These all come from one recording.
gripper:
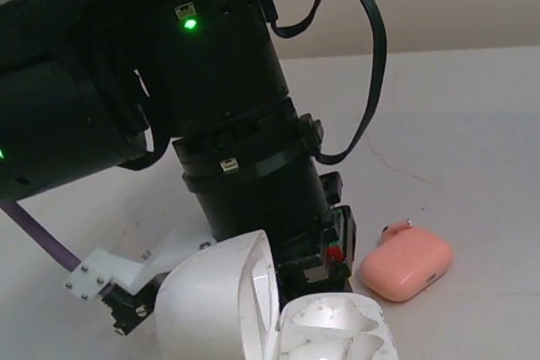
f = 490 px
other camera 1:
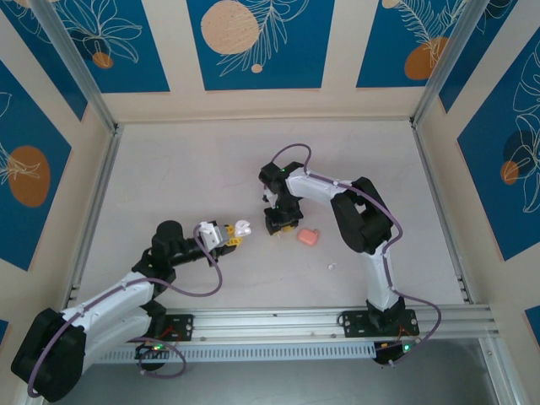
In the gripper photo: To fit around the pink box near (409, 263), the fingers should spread 47 millimetres.
